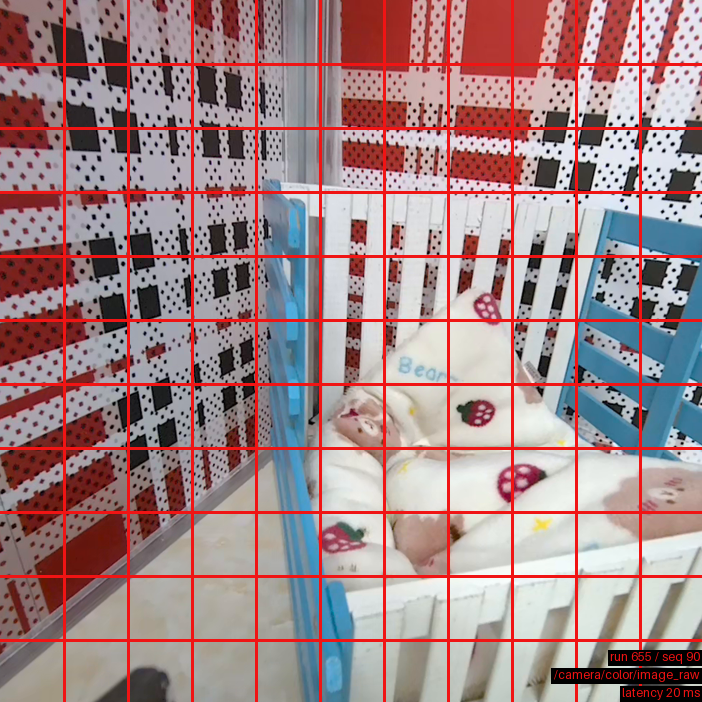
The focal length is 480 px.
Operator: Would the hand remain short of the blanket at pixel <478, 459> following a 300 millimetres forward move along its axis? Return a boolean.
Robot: false
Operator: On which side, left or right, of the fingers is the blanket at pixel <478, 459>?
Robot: right
